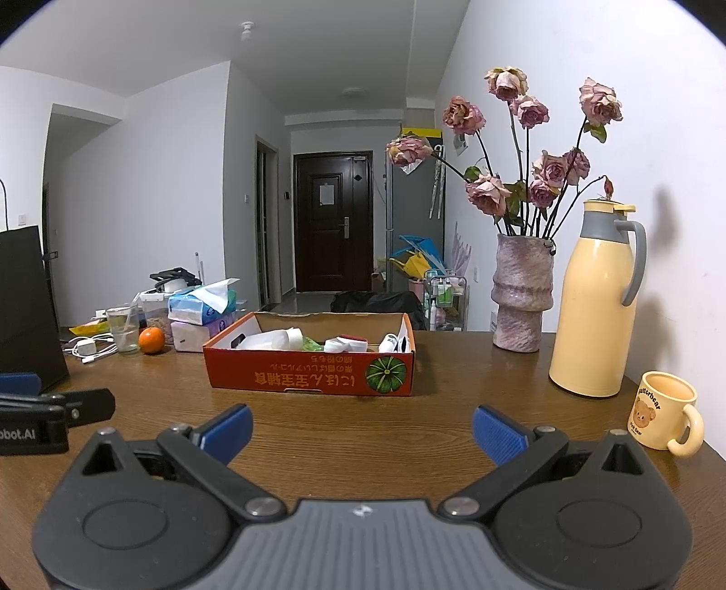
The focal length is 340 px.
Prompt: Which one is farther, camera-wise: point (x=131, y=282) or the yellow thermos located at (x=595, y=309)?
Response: Point (x=131, y=282).

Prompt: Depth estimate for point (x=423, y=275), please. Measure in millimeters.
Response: 2632 mm.

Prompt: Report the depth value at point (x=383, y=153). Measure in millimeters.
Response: 4379 mm.

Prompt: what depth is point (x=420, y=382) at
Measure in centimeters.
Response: 53.3 cm.

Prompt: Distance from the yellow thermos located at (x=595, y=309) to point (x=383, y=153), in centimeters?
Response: 466.2 cm.

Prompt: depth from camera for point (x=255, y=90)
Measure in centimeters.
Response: 293.2 cm.

